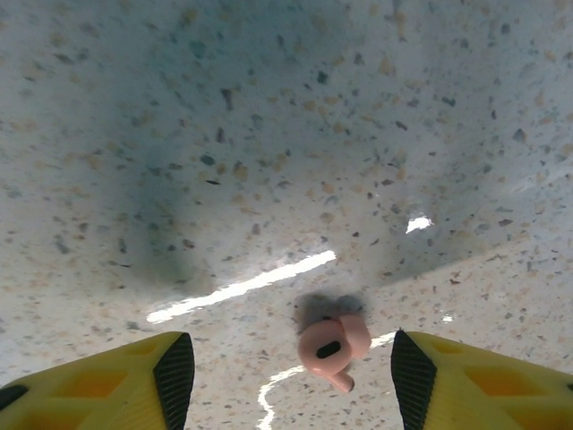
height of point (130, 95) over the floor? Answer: around 0.0 in
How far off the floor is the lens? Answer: around 3.3 in
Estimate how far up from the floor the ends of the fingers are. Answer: around 0.6 in
